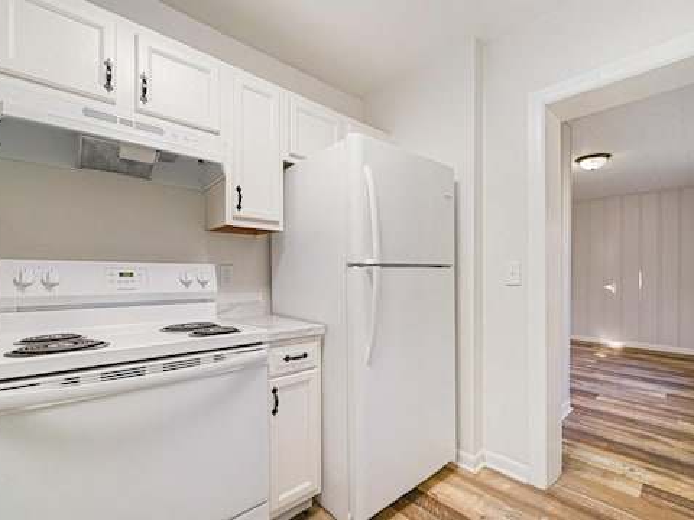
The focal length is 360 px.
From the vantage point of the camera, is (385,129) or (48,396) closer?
(48,396)

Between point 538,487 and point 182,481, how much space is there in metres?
1.69

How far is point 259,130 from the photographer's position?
1.85m

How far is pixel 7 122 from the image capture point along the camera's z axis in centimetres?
135

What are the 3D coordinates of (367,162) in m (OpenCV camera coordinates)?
(0.10, -0.44, 1.61)

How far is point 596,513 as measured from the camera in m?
1.61

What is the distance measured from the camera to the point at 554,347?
6.11 feet

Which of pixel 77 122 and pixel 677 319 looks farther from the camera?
pixel 677 319

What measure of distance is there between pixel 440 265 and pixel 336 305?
643 mm

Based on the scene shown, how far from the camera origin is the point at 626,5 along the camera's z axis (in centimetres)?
153

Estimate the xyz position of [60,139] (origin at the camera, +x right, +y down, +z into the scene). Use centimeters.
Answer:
(-113, -48, 152)

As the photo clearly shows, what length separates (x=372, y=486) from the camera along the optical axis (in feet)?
5.24

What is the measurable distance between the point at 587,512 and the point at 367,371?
1241 mm

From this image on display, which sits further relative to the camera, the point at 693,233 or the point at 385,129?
the point at 693,233

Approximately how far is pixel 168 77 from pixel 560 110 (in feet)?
6.23

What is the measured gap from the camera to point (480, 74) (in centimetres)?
206

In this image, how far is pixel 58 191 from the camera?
164cm

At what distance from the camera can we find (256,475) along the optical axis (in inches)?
57.7

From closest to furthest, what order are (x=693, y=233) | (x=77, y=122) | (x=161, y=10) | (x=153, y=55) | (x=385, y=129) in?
(x=77, y=122)
(x=153, y=55)
(x=161, y=10)
(x=385, y=129)
(x=693, y=233)

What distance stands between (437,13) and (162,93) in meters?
1.40

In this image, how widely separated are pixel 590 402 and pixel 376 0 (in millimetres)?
3448

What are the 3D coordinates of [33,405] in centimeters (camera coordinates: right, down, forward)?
(-84, 39, 104)

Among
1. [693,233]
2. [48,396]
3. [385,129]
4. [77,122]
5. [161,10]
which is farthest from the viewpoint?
[693,233]
